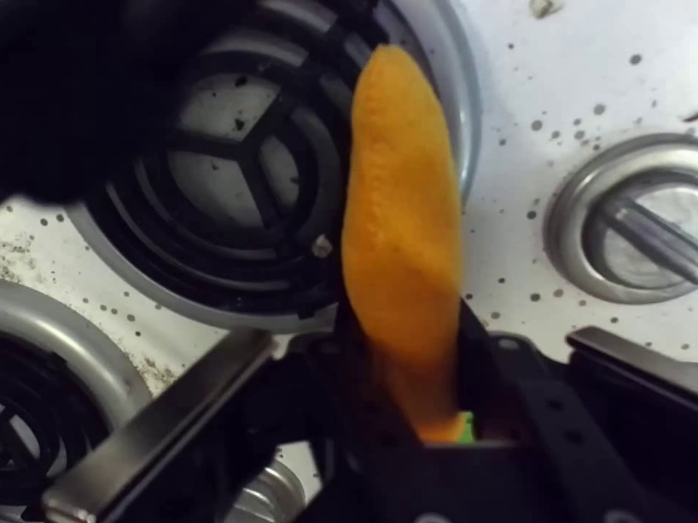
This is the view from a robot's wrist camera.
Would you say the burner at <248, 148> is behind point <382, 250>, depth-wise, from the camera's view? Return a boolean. true
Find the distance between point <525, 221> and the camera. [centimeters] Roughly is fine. That's 17 cm.
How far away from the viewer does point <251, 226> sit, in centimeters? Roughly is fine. That's 18 cm.
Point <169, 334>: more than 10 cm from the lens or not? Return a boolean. true
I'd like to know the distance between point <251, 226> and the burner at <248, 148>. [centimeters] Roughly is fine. They're about 3 cm apart.
